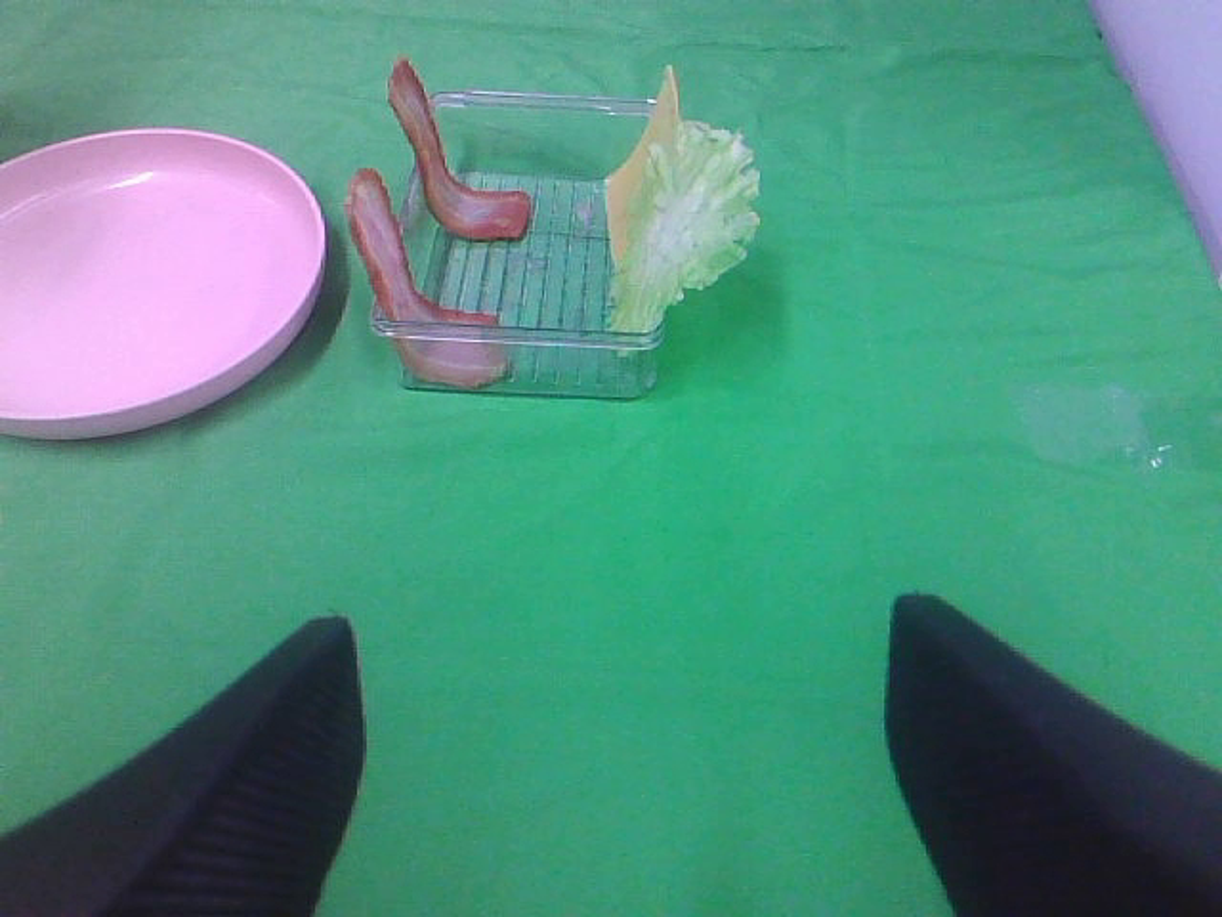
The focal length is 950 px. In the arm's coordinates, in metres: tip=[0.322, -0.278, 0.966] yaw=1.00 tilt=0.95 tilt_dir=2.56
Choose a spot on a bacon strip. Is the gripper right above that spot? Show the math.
Bacon strip: pixel (468, 211)
Going straight down, the gripper lands: below the image
Offset right in the image ≈ -0.063 m
Offset up in the image ≈ 0.354 m
Image right, in the arm's axes = (cos(yaw), sin(yaw)) = (cos(1.00), sin(1.00)) = (0.540, 0.841)
Image up, in the arm's axes = (-sin(yaw), cos(yaw)) = (-0.841, 0.540)
Move = offset right × image right + offset up × image up = -0.063 × (0.540, 0.841) + 0.354 × (-0.841, 0.540) = (-0.332, 0.138) m
New position = tip + move = (0.322, -0.278) + (-0.332, 0.138) = (-0.010, -0.140) m
Distance to move = √((-0.332)² + 0.138²) = 0.360 m
Lined up (within 0.02 m)? 0.360 ≥ 0.02, so no
